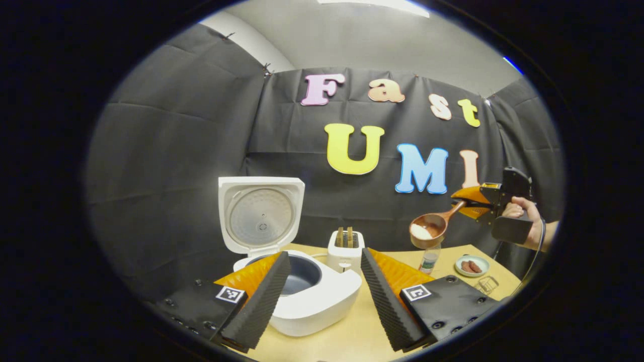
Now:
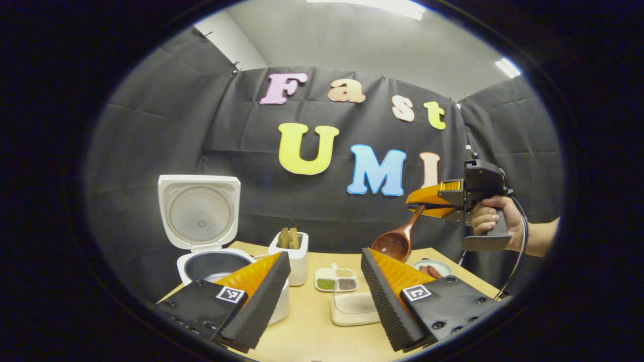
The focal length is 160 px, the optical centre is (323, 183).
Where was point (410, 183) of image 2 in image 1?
[453, 181]
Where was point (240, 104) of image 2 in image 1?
[281, 105]
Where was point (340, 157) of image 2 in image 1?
[386, 156]
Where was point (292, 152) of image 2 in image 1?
[340, 152]
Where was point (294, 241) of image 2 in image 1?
[351, 240]
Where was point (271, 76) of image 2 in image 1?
[308, 77]
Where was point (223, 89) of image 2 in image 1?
[260, 91]
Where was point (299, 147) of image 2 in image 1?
[347, 147]
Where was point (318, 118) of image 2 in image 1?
[362, 118]
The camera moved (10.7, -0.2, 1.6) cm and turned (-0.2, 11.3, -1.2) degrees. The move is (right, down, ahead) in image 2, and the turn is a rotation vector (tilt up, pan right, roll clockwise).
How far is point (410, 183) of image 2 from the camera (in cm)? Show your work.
Match in image 1: (453, 181)
Lens distortion: too large to triangulate
Depth ≈ 92.1 cm
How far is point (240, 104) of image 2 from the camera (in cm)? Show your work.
Match in image 1: (281, 105)
Lens distortion: too large to triangulate
Depth ≈ 88.2 cm
